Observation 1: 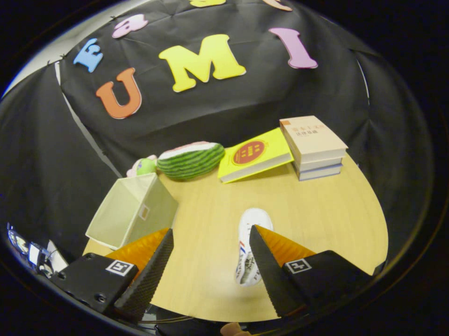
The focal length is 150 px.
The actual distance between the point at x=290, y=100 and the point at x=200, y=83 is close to 44.1cm.
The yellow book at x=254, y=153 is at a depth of 49.6cm.
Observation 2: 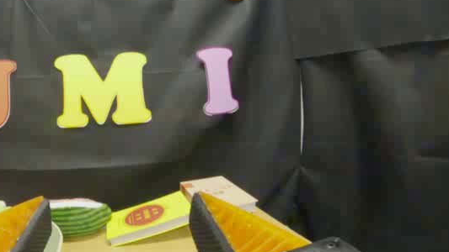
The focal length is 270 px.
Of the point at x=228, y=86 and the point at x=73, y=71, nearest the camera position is the point at x=73, y=71.
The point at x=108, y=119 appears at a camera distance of 94.2cm.
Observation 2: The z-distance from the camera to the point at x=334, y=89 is 117.8cm.
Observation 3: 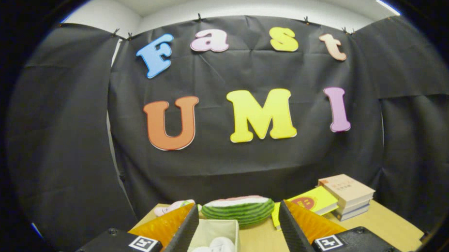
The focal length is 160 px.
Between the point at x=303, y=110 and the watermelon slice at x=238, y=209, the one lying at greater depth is the point at x=303, y=110.
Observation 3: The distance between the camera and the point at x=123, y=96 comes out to 86.9cm.
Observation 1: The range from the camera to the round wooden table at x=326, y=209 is 33.6cm.
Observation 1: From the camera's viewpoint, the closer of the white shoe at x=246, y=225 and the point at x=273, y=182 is the white shoe at x=246, y=225.
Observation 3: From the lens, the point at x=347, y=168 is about 73.1cm away.
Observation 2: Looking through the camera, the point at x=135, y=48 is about 96.9cm away.
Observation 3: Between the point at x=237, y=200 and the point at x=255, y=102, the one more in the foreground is the point at x=237, y=200.
